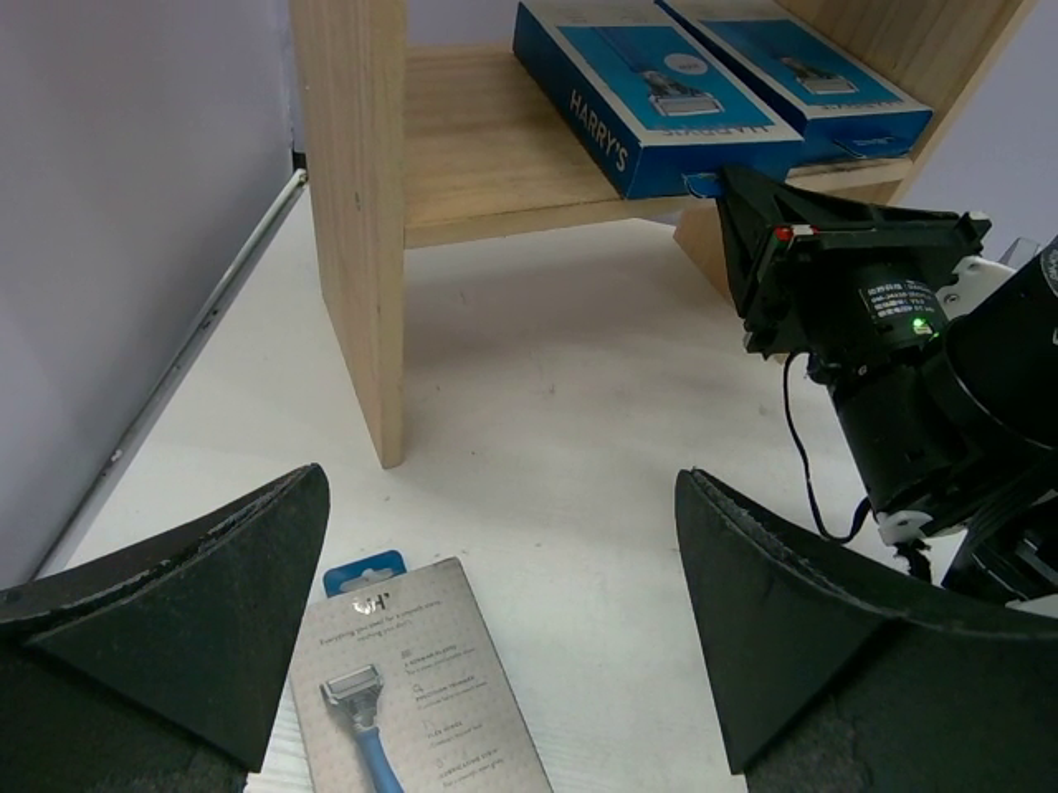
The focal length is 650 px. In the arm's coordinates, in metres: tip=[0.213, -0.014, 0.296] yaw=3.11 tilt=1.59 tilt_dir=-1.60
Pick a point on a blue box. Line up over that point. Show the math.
Blue box: pixel (658, 111)
Spot straight below the gripper: (445, 741)
Gap right in the picture ~ 0.080 m
Gap up in the picture ~ 0.279 m
Picture right, in the arm's axes = (cos(yaw), sin(yaw)) = (cos(3.11), sin(3.11)) = (-1.000, 0.032)
Picture up, in the arm's axes = (-sin(yaw), cos(yaw)) = (-0.032, -1.000)
Move = gap right * picture right + gap up * picture up = 0.080 * (-1.000, 0.032) + 0.279 * (-0.032, -1.000) = (-0.089, -0.276) m
Target = tip + move = (0.213, -0.014) + (-0.089, -0.276) = (0.124, -0.290) m
Distance to move = sqrt((-0.089)**2 + (-0.276)**2) = 0.290 m
Already lined up (within 0.02 m)? 0.290 >= 0.02, so no
